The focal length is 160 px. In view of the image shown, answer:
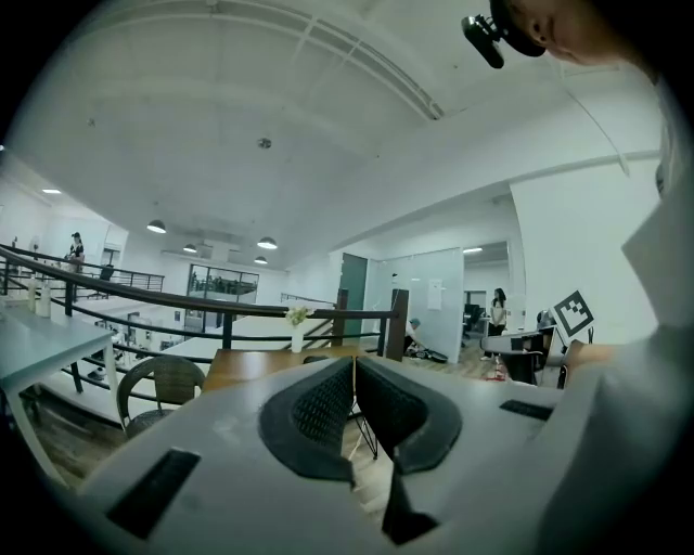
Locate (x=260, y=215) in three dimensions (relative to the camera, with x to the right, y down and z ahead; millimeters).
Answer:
(-2741, -1869, 4439)

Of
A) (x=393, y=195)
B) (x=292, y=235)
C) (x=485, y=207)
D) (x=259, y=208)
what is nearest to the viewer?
(x=393, y=195)

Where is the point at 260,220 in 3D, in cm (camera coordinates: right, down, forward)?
(-290.4, -180.6, 473.3)

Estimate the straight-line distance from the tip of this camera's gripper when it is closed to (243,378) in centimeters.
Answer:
76.7

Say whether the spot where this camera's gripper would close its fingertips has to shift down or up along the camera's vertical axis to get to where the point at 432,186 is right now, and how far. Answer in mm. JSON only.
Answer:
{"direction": "up", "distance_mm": 1042}

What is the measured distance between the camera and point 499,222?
2.401m

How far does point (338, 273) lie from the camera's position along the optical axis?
4.314 meters

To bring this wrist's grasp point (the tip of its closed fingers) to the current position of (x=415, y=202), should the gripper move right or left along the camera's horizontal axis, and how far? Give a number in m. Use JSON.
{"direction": "right", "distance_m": 0.741}

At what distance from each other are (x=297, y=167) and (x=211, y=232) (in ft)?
15.825

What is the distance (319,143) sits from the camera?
2.258 m

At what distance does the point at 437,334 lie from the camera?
3.215 m

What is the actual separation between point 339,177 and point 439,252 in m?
2.737

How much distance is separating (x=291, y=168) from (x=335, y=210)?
1269mm

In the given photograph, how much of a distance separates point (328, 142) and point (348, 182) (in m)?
0.979

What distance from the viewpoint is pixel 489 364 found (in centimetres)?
246.0

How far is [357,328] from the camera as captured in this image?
4.561m

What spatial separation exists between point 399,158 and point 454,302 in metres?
2.865

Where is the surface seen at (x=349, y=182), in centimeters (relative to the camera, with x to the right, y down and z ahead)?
(-3.1, -193.8, 310.1)

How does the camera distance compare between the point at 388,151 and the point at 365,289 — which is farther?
the point at 365,289

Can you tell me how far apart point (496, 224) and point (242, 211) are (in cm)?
636.3

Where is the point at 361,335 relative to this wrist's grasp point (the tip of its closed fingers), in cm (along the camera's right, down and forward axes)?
(9.5, 52.6, 144.3)

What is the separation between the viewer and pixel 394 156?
2114 millimetres

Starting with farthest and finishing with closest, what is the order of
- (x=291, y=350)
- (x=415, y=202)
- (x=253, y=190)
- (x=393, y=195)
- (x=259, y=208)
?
(x=259, y=208)
(x=253, y=190)
(x=393, y=195)
(x=415, y=202)
(x=291, y=350)

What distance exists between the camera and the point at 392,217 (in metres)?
2.026

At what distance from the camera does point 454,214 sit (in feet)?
10.296

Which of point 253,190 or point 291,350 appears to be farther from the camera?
point 253,190

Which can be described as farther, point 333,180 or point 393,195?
point 333,180
